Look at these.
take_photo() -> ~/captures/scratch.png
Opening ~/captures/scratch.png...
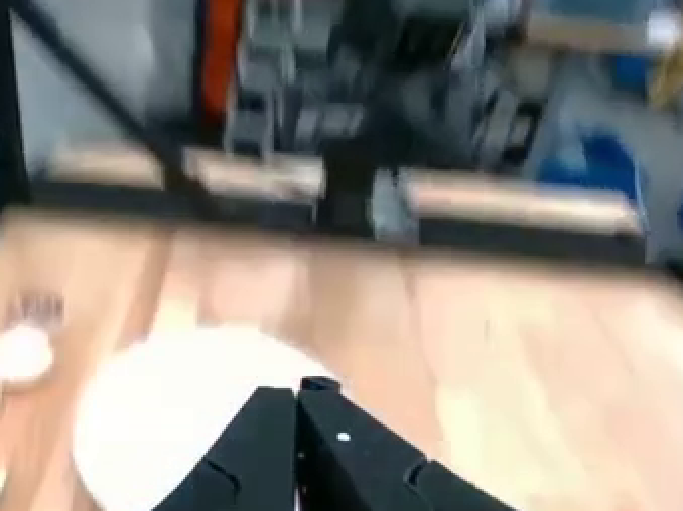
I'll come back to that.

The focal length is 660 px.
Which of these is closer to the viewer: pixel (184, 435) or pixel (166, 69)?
Pixel (184, 435).
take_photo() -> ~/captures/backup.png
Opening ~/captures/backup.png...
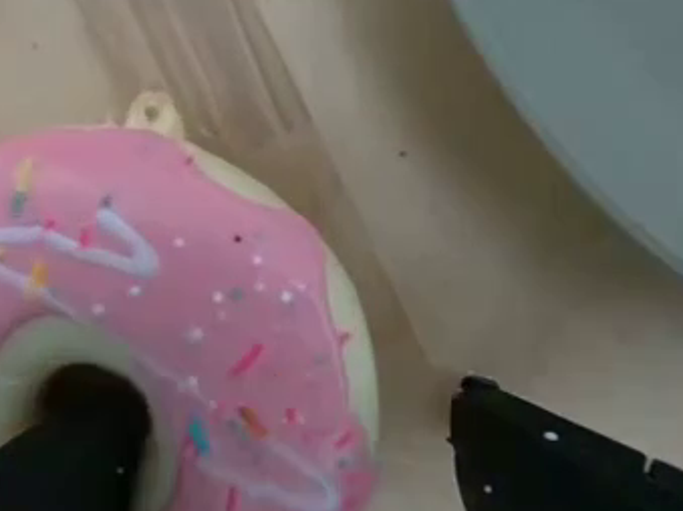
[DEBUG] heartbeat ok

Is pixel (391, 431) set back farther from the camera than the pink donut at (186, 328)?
Yep.
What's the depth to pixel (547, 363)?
120 mm.
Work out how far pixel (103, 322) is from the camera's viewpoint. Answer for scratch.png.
521 mm.
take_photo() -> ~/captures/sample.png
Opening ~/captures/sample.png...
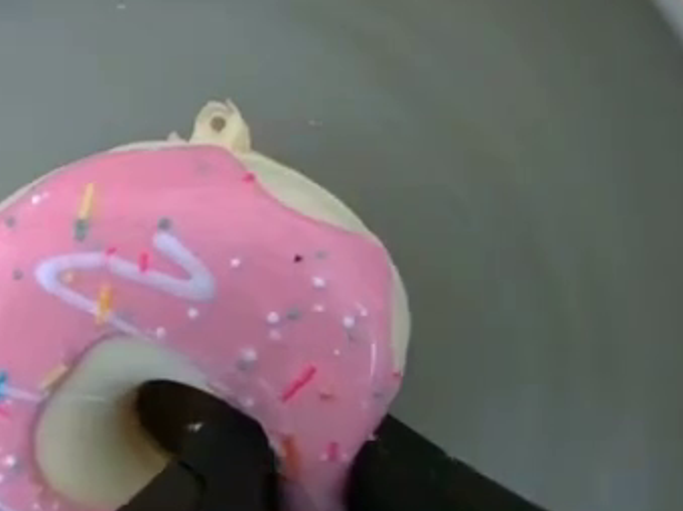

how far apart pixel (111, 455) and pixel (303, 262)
42 mm.
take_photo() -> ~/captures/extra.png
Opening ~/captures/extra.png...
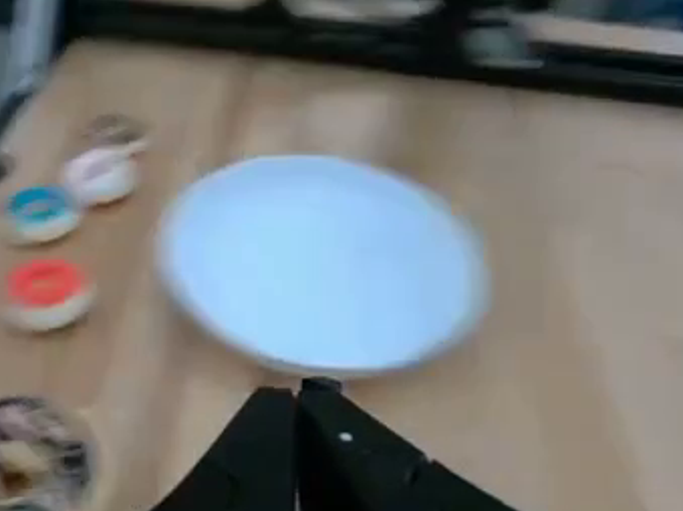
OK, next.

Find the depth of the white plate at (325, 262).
414 mm.
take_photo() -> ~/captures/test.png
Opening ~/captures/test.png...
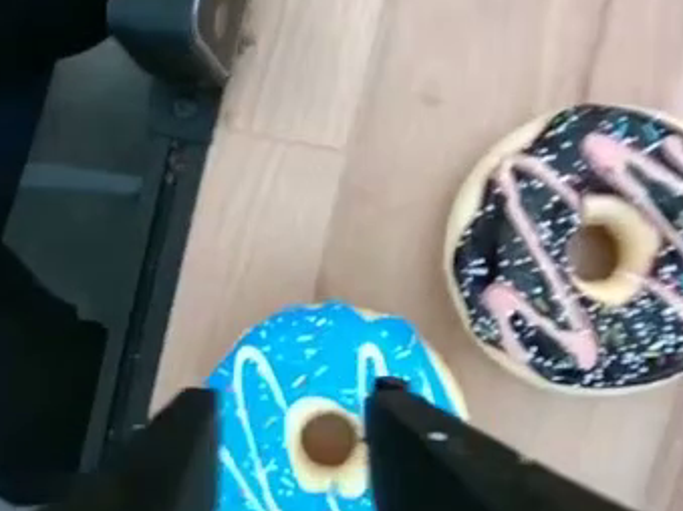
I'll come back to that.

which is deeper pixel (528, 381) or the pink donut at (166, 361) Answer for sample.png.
Pixel (528, 381).
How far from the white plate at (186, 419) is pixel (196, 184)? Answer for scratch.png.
289 mm.
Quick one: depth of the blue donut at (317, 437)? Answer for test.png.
194 mm.
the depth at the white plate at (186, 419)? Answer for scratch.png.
441 mm.
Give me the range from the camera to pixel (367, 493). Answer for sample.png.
72 mm.
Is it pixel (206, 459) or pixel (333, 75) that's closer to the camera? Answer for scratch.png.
Pixel (206, 459).
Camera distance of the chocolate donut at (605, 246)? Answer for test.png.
206 mm.
